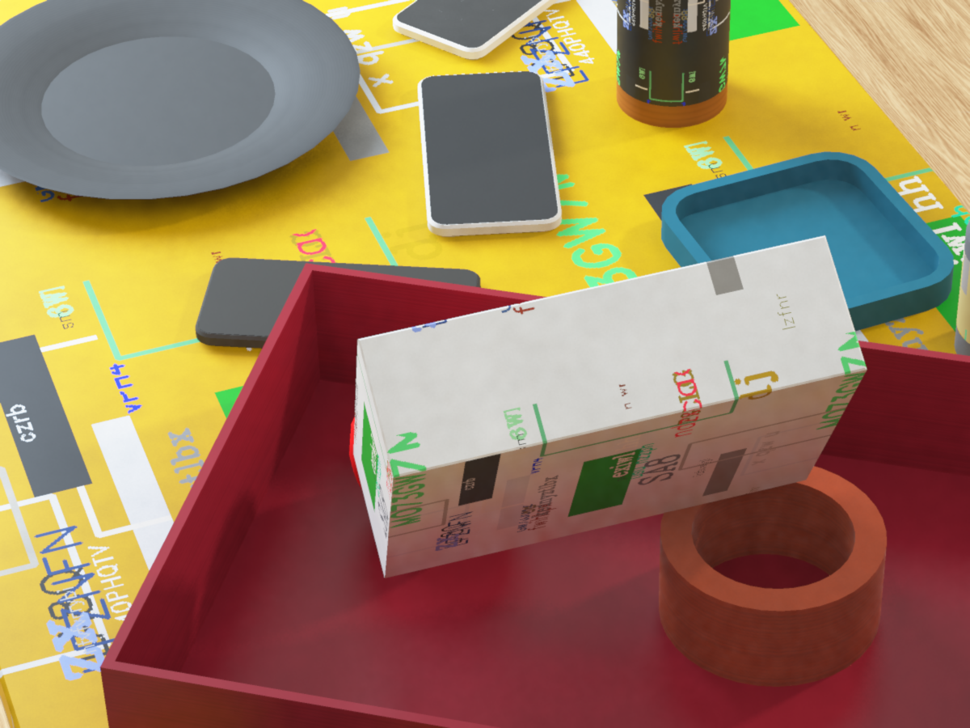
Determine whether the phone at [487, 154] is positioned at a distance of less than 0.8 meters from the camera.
no

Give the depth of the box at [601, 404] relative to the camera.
approximately 1.21 meters

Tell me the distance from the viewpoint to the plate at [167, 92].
approximately 1.74 meters

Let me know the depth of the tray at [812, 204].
approximately 1.63 meters

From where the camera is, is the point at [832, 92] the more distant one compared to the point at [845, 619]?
yes

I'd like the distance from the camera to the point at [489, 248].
approximately 1.61 meters

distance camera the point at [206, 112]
approximately 1.72 meters

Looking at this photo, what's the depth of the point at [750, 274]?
approximately 1.23 meters

